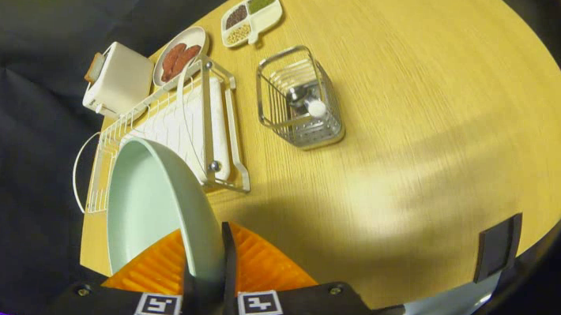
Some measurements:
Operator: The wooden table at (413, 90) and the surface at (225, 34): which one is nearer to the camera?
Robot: the wooden table at (413, 90)
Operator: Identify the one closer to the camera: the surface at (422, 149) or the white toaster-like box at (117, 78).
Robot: the surface at (422, 149)
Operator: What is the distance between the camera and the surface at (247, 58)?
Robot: 0.476 m
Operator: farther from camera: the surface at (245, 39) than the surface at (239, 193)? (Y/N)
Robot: Y
